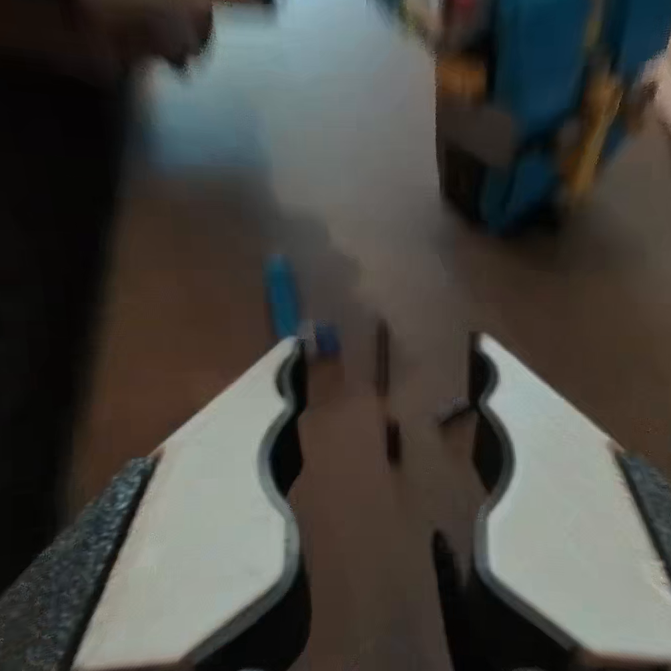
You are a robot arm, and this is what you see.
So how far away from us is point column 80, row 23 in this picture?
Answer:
I'd say 28.3 cm.
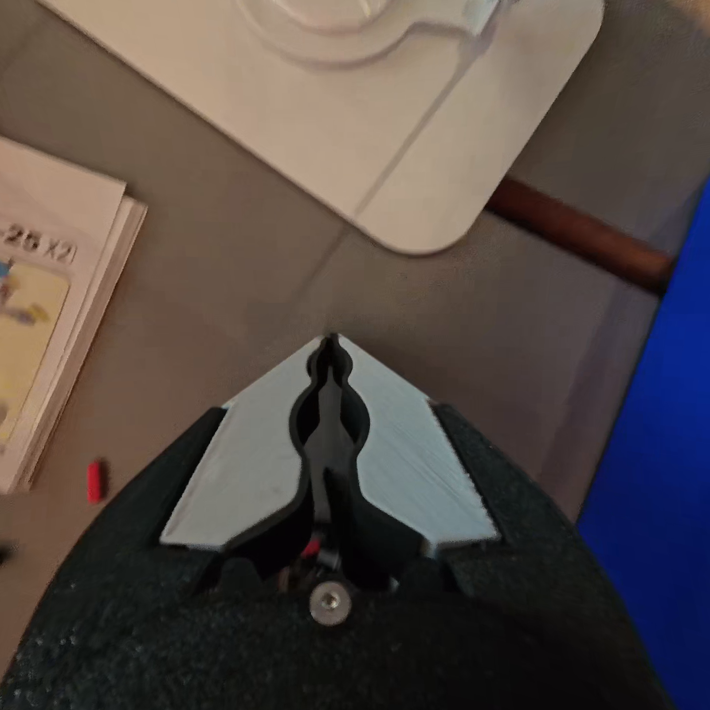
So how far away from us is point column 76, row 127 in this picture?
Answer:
I'd say 14.7 cm.
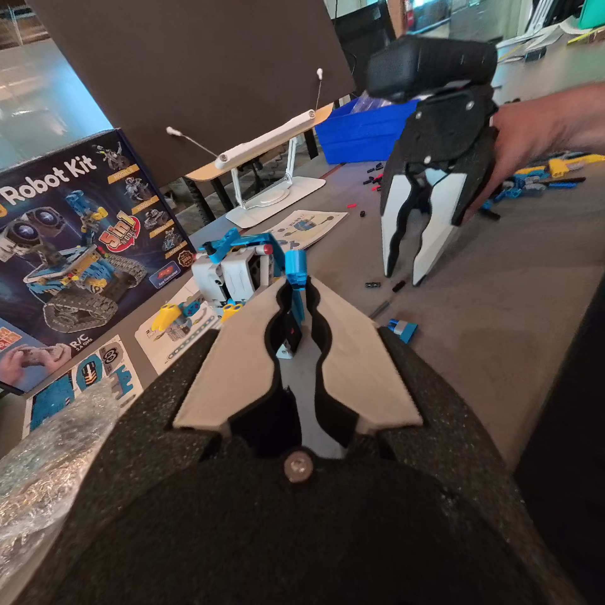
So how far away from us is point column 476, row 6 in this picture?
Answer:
I'd say 389.6 cm.
